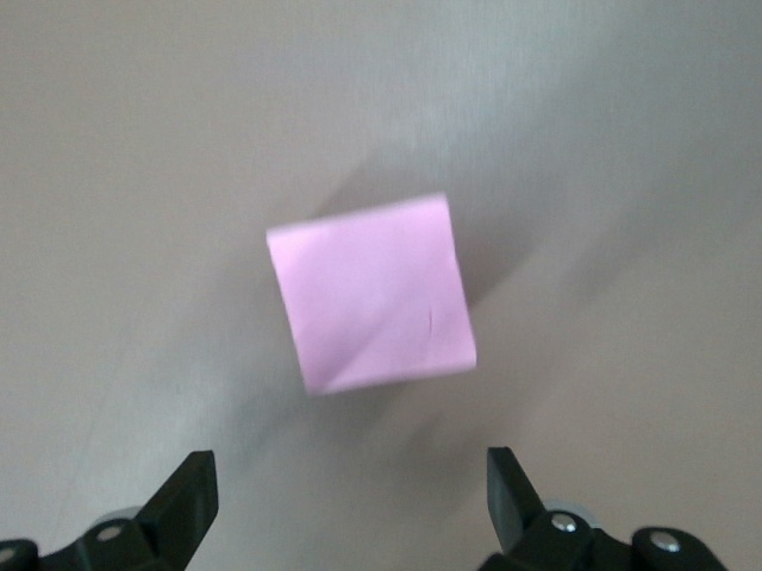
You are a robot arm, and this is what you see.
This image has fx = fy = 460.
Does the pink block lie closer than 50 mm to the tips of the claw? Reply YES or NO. NO
